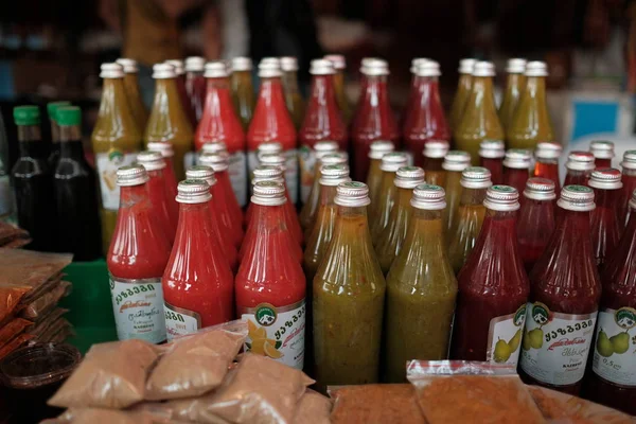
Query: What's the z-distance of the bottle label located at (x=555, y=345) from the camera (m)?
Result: 0.976 m
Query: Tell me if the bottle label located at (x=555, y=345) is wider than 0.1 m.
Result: no
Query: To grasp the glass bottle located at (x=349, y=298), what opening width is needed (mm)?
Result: 80 mm
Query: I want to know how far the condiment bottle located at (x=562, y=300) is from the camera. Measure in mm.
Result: 961 mm
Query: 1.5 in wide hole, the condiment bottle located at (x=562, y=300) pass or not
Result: no
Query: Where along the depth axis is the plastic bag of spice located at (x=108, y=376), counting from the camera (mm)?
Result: 814 mm
